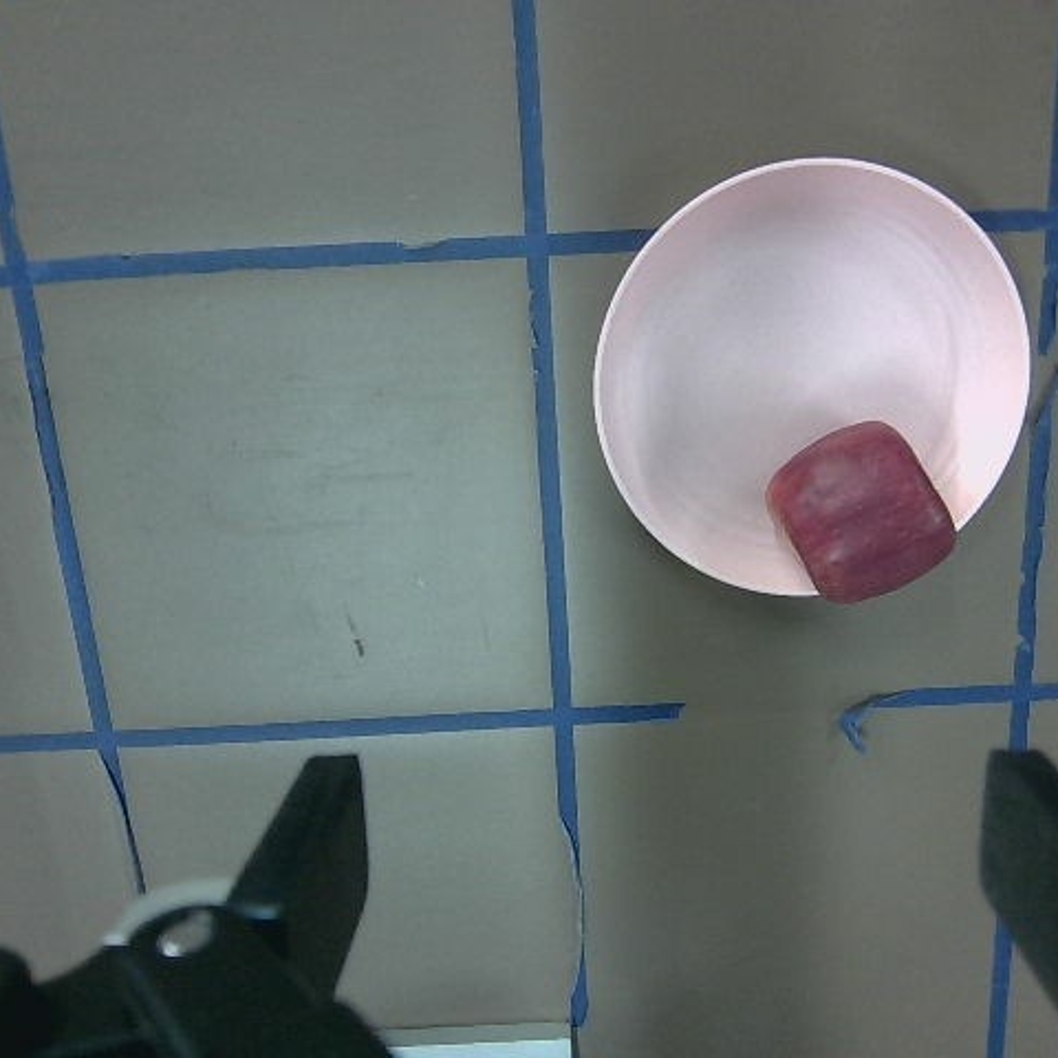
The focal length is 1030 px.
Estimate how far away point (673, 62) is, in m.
0.45
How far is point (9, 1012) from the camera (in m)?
0.09
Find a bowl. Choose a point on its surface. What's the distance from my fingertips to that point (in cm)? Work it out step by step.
Where the fingertips would meet: pixel (671, 775), depth ~ 15.9 cm
Bowl: pixel (823, 296), depth ~ 47.6 cm
Forward = object depth - fingertip depth = 47.6 - 15.9 = 31.7 cm
Right of the fingertips ~ 9.3 cm
Down from the fingertips ~ -14.4 cm
Straight-line distance = sqrt(forward**2 + right**2 + down**2) = sqrt(31.7**2 + 9.3**2 + (-14.4)**2) = 36.0 cm
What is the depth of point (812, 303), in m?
0.48
